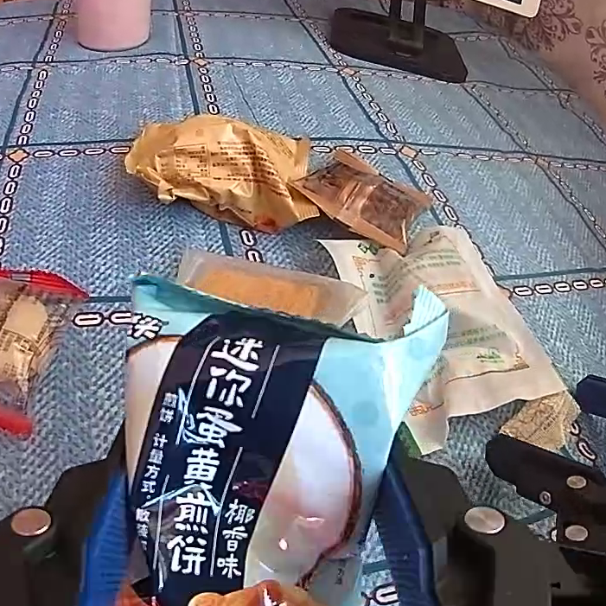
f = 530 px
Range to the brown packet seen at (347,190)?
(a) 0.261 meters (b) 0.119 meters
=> a
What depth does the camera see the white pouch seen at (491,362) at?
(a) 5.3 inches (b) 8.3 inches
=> b
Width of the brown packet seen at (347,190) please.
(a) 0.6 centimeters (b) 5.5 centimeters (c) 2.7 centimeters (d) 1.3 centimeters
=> b
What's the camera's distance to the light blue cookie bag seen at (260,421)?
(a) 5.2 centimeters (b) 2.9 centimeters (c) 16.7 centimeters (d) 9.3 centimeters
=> d
